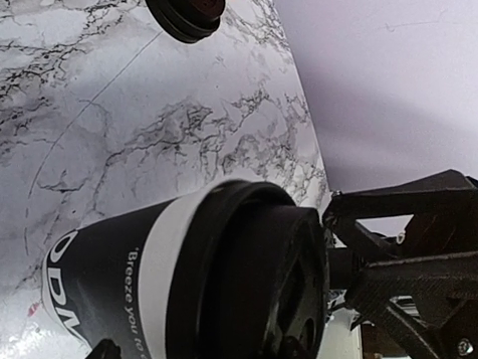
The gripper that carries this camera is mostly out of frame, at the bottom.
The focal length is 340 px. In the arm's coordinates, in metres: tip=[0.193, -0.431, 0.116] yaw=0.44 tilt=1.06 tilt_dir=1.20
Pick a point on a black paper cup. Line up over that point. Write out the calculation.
Black paper cup: pixel (103, 282)
Going straight down, the gripper lands at: (83, 324)
Error right in the picture ≈ -0.013 m, after correcting for the viewing angle (in raw pixels, the point is right of the landing spot)
Error up in the picture ≈ 0.022 m
Picture right, in the arm's axes = (cos(yaw), sin(yaw)) = (cos(0.44), sin(0.44)) = (0.905, 0.426)
Picture up, in the arm's axes = (-sin(yaw), cos(yaw)) = (-0.426, 0.905)
Move = error right · picture right + error up · picture up = -0.013 · (0.905, 0.426) + 0.022 · (-0.426, 0.905) = (-0.021, 0.014) m
Goal = tip + move = (0.193, -0.431) + (-0.021, 0.014) = (0.172, -0.417) m
Length of the move = √((-0.021)² + 0.014²) = 0.025 m
Lined up before the move (within 0.02 m)? 0.025 ≥ 0.02, so no
